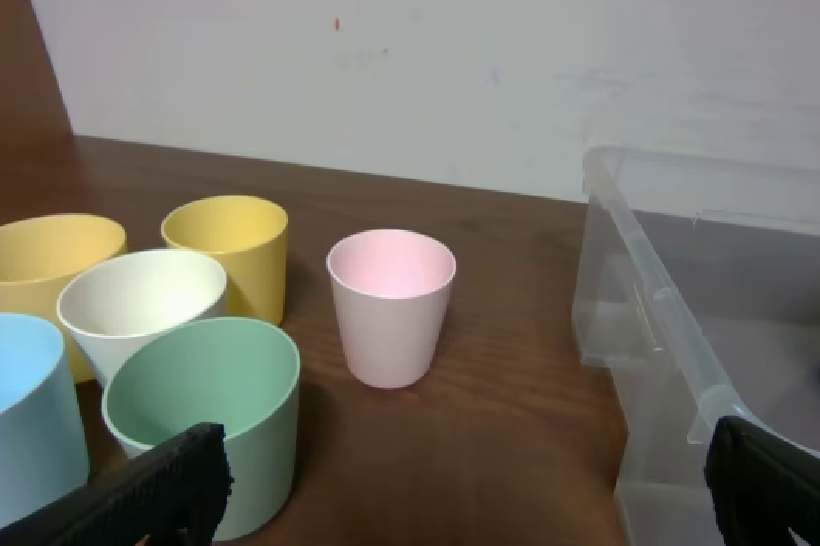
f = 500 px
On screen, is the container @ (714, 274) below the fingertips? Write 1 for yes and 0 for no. 0.
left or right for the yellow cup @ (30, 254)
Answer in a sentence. Relative to my fingers, the yellow cup @ (30, 254) is on my left.
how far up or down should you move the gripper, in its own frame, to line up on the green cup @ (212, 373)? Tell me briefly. Move the gripper 8.7cm down.
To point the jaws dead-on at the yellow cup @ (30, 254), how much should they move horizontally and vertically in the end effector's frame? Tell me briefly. Go 26.3cm to the left and 5.4cm down.
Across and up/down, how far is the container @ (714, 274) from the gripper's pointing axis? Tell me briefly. Move the gripper 20.6cm to the right and 11.0cm down.
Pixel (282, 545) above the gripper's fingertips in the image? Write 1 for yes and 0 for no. 0.
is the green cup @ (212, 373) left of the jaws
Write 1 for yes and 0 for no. 1
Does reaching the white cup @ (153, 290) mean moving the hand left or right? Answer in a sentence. With the gripper as reference, the white cup @ (153, 290) sits to the left.
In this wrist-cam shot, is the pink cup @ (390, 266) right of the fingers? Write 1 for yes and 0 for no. 0
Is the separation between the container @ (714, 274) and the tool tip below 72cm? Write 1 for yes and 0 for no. 1
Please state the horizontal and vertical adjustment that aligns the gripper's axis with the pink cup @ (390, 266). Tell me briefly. Move the gripper 4.6cm to the left and 7.7cm down.
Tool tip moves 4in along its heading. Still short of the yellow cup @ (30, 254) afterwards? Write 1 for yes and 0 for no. 1
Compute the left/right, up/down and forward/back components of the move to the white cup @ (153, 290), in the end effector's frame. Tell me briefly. Shift 17.8cm to the left, 6.7cm down and 18.5cm forward.
